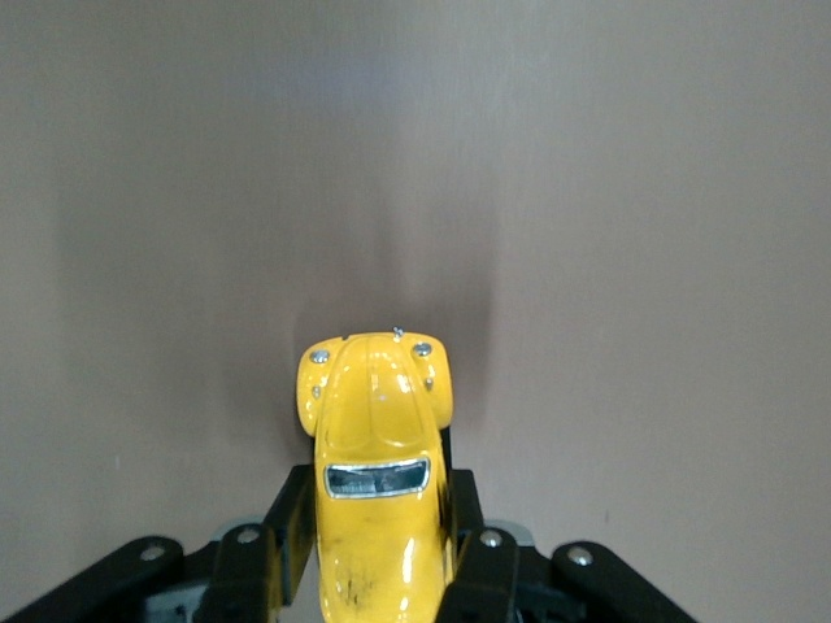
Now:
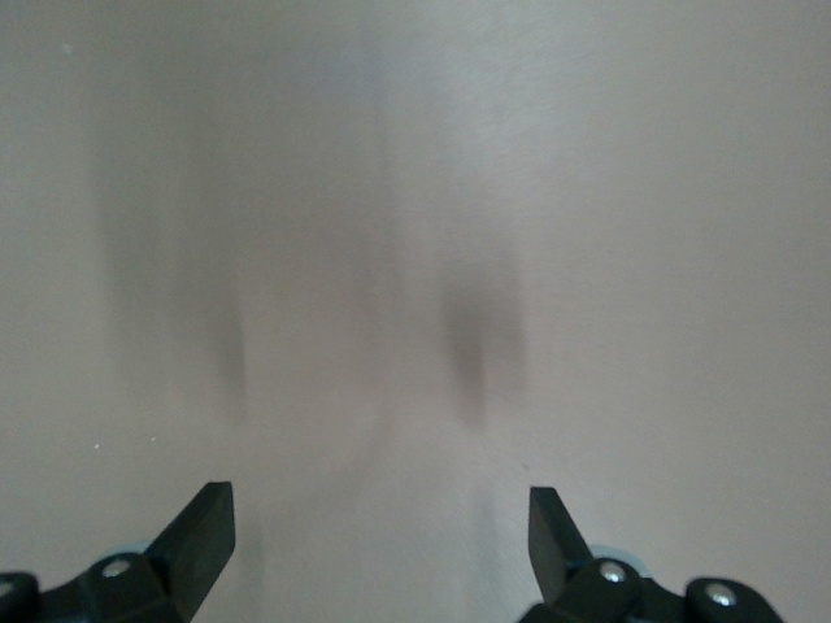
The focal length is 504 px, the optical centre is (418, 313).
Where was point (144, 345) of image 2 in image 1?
[184, 349]
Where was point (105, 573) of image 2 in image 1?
on the gripper
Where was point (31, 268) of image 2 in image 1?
[43, 240]
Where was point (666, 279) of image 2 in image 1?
[783, 329]
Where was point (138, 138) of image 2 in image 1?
[193, 90]
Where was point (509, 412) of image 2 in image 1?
[599, 457]
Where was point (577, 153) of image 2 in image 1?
[712, 177]
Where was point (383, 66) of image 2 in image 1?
[508, 42]
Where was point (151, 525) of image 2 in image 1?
hidden
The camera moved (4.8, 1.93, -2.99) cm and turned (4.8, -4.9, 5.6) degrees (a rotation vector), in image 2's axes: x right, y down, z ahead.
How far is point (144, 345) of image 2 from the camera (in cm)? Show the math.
Match in image 1: (184, 349)
Lens distortion: small
Without the rotation = (184, 349) rotated by (-4.8, 4.9, -5.6) degrees = (239, 410)
Parallax in x = 239 - 144 = 95 px
Pixels from centre = 239 - 418 = -179 px
Depth = (focal length * move right - pixels from centre * move ahead) / parallax = (504 * 4.8 - (-179) * (-2.99)) / 95 = (2419.2 - 535.21) / 95 = 1883.99 / 95 = 19.8 cm
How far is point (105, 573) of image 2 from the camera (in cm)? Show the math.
Match in image 1: it moves with the camera, so can't triangulate
Depth ≈ 10.2 cm
